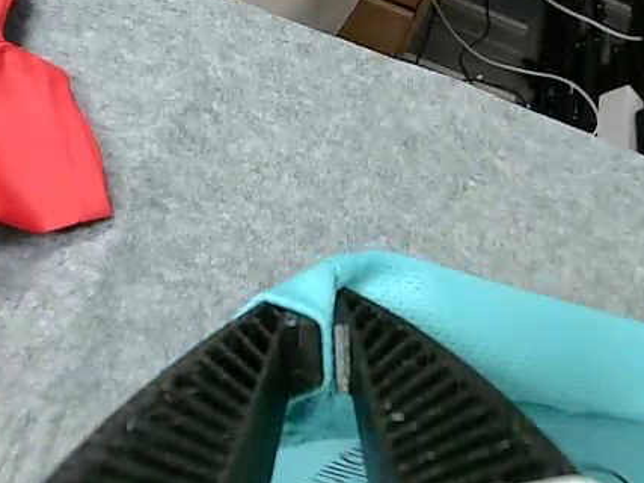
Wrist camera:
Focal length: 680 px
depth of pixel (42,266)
Approx. 41 cm.
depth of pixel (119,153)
Approx. 45 cm.
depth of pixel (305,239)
Approx. 45 cm.
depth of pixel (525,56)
Approx. 136 cm.
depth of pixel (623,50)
Approx. 121 cm.
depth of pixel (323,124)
Approx. 50 cm.
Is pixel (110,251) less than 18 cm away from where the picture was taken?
No.
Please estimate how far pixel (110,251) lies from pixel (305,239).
Approx. 12 cm.
